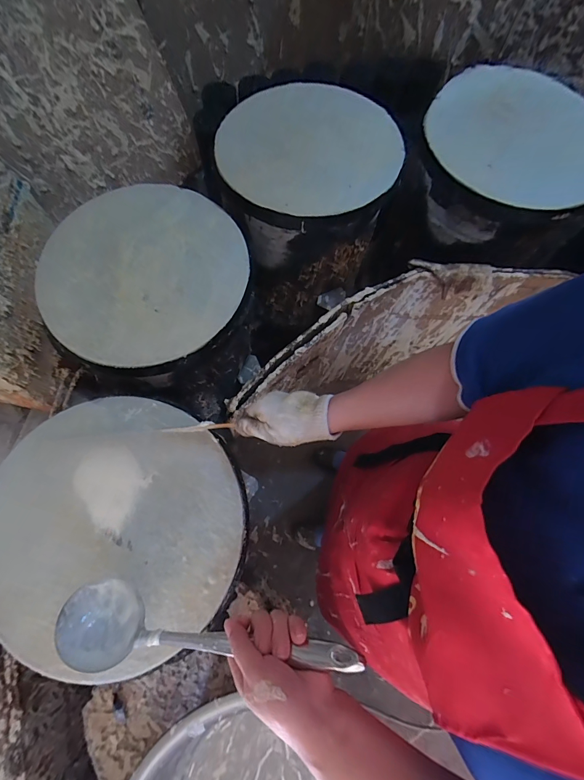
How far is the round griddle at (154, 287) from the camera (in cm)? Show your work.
Opposite edges: (35, 276), (249, 276)
Physical size ~ 38.8 cm
Apparent size = 249 - 35 = 214 px
Focal length ~ 350 px
Distance from the camera = focal length * physical size / apparent size = 350 * 38.8 / 214 = 63.5 cm
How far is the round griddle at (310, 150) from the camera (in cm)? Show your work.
Opposite edges: (214, 152), (406, 152)
Physical size ~ 40.4 cm
Apparent size = 406 - 214 = 192 px
Distance from the camera = focal length * physical size / apparent size = 350 * 40.4 / 192 = 73.6 cm
